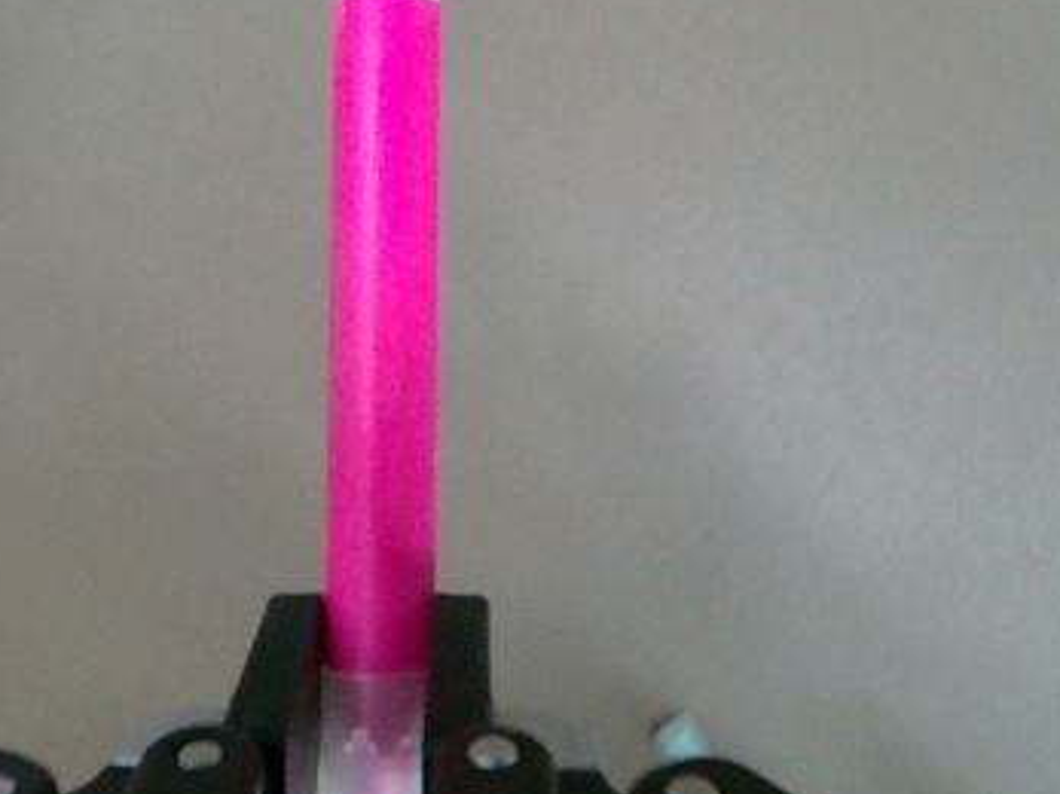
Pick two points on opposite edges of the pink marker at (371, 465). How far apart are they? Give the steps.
Real size ≈ 1.4 cm
Edge pixels: (328, 464), (435, 467)
Size in pixels = sqrt((435 - 328)^2 + (467 - 464)^2) = 107 px
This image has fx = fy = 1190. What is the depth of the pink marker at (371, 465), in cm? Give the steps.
Distance = focal length * real size / size in pixels = 1190 * 1.4 / 107 = 15.6 cm
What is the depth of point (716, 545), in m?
0.47
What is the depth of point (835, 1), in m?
0.44
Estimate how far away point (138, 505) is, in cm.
45.1
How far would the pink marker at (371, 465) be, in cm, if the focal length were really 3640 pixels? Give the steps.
Distance = focal length * real size / size in pixels = 3640 * 1.4 / 107 = 47.6 cm
